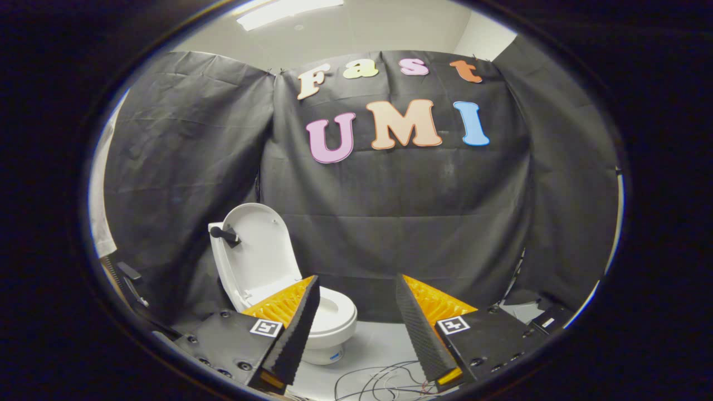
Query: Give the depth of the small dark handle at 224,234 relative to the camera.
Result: 42.3 centimetres.
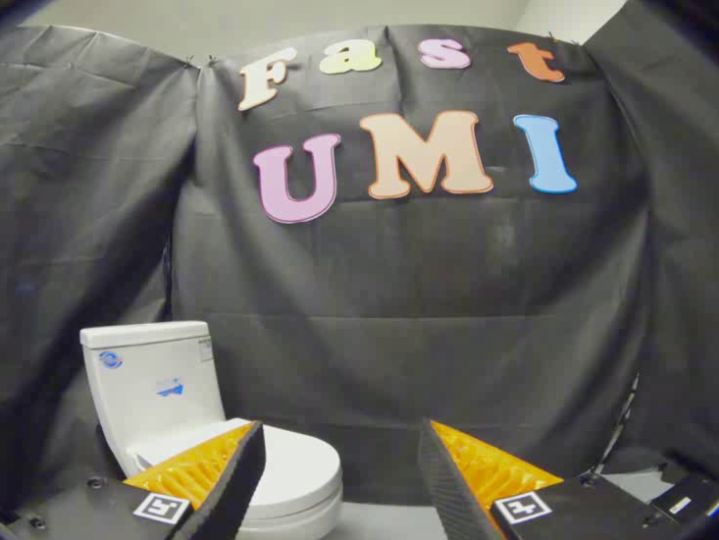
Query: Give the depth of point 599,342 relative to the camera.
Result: 69.1 centimetres.
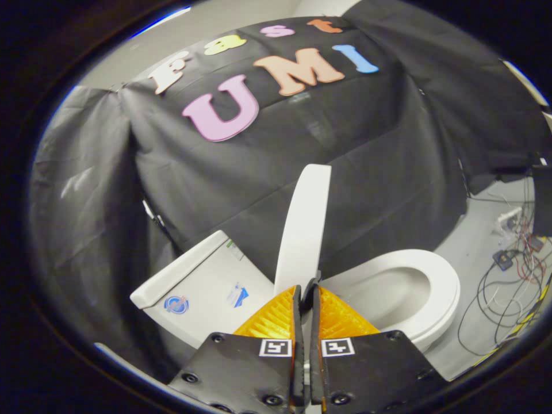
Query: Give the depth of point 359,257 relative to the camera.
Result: 72.2 centimetres.
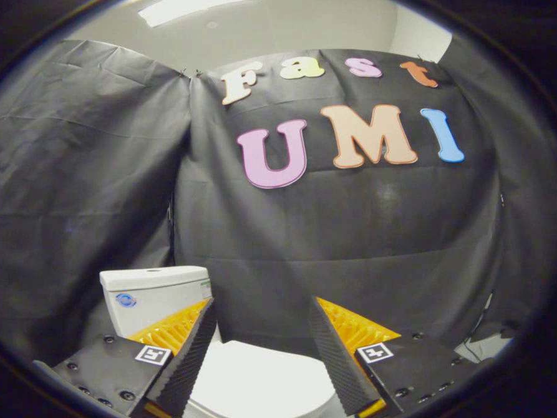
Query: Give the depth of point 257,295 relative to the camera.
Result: 71.4 centimetres.
